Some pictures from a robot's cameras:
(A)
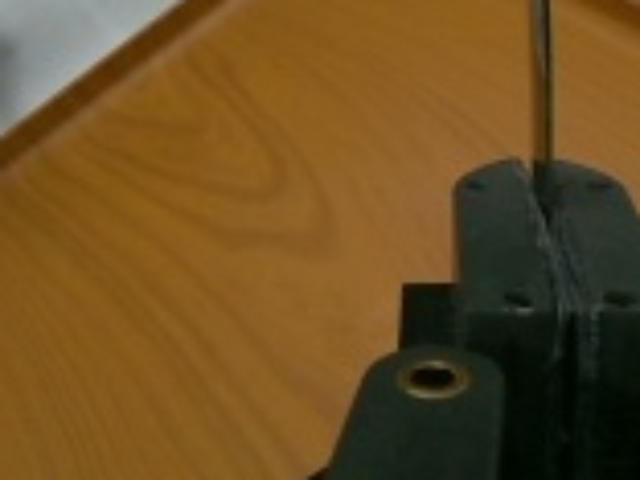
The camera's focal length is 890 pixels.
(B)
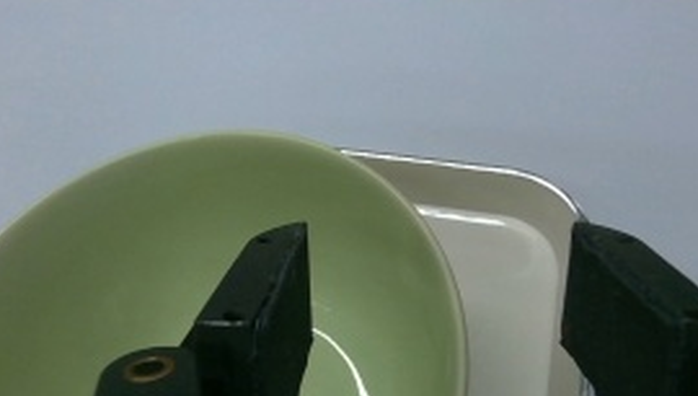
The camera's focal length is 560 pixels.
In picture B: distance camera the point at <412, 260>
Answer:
Around 13.0 centimetres
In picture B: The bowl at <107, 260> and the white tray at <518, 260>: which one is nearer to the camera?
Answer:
The bowl
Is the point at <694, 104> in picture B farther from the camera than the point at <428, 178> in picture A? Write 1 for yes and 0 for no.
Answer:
0
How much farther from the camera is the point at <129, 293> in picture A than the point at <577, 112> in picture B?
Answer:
8.0 centimetres
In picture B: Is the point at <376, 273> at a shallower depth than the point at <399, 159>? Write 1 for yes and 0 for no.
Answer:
1
